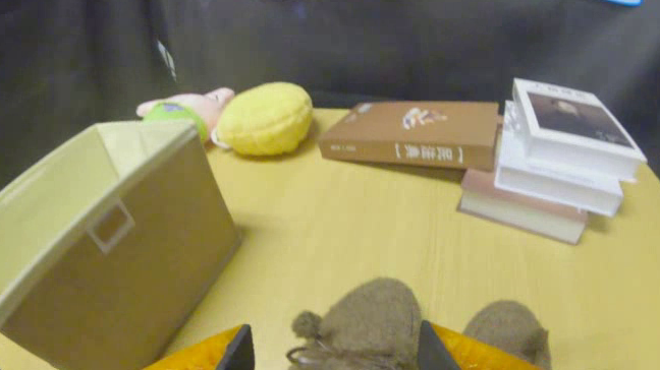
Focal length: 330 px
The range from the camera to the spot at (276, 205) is 44.9 cm.
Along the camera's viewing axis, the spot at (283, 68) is 88.9 cm out.
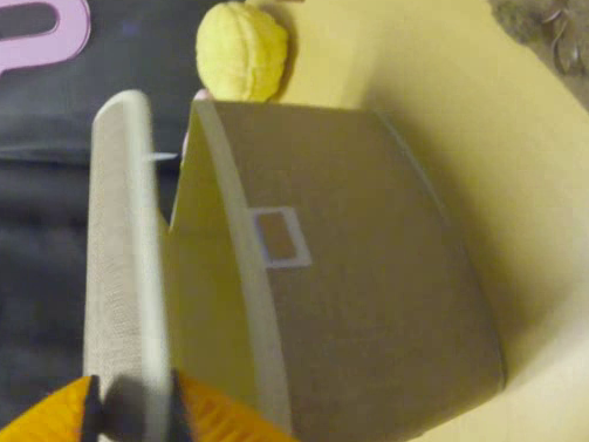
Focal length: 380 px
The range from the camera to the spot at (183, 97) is 92.9 cm.
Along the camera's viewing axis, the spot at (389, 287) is 19.5 cm out.
